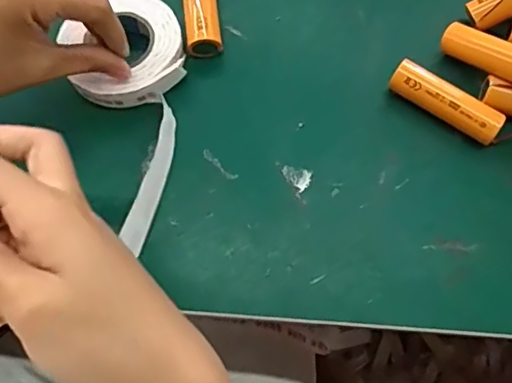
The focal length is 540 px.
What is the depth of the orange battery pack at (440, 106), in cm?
33.4
